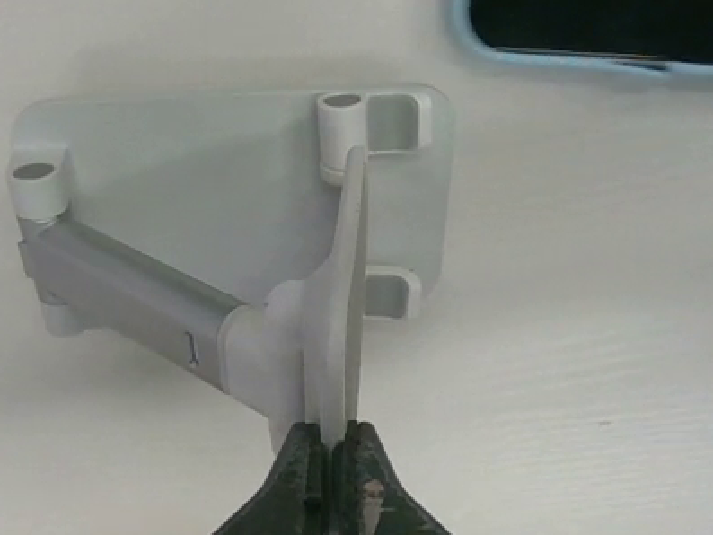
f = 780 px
> Tell me the width of the white folding phone stand in the real world.
approximately 10.8 cm
> what depth is the white folding phone stand at
approximately 19.8 cm
